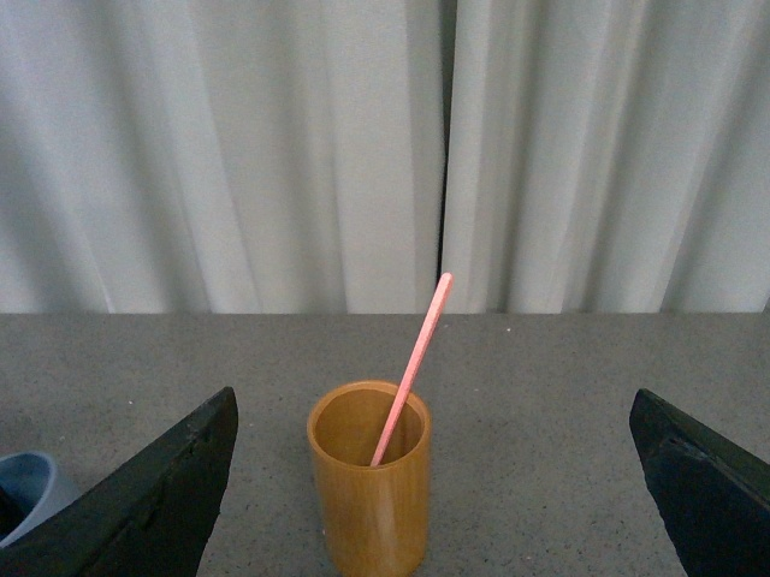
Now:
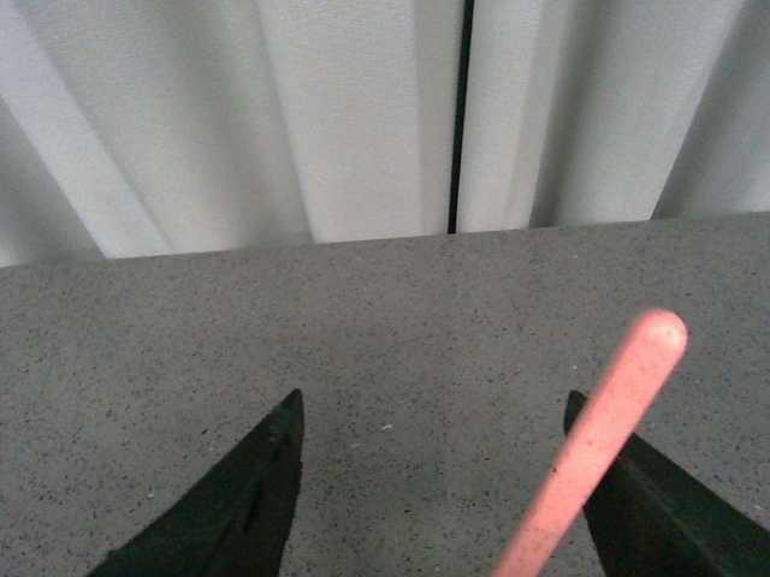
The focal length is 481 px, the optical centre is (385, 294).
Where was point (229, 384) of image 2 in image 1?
[296, 377]
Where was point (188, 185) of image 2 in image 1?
[280, 270]
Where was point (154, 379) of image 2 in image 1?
[252, 372]
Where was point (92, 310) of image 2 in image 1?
[213, 337]
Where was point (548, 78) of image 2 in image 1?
[487, 227]
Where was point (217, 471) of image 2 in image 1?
on the gripper
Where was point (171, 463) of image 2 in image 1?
[263, 409]
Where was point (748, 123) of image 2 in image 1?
[614, 260]
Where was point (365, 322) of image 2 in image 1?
[376, 353]
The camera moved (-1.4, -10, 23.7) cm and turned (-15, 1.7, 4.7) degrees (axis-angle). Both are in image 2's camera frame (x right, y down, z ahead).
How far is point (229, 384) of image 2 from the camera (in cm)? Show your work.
In image 1: (296, 377)
Lens distortion: small
Without the rotation = (296, 377) rotated by (15, -1.7, -4.7) degrees = (284, 258)
Shift in y = 258 - 384 = -126 px
Pixels from centre = 258 - 294 = -36 px
Depth = (focal length * move down - pixels from centre * move ahead) / shift = (481 * (-10) - (-36) * 23.7) / (-126) = (-4810 - (-853.2)) / (-126) = -3956.8 / (-126) = 31.4 cm
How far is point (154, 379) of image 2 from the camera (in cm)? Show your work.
In image 1: (252, 372)
Lens distortion: small
Without the rotation = (252, 372) rotated by (15, -1.7, -4.7) degrees = (240, 257)
Shift in y = 257 - 379 = -122 px
Pixels from centre = 257 - 294 = -37 px
Depth = (focal length * move down - pixels from centre * move ahead) / shift = (481 * (-10) - (-37) * 23.7) / (-122) = (-4810 - (-876.9)) / (-122) = -3933.1 / (-122) = 32.2 cm
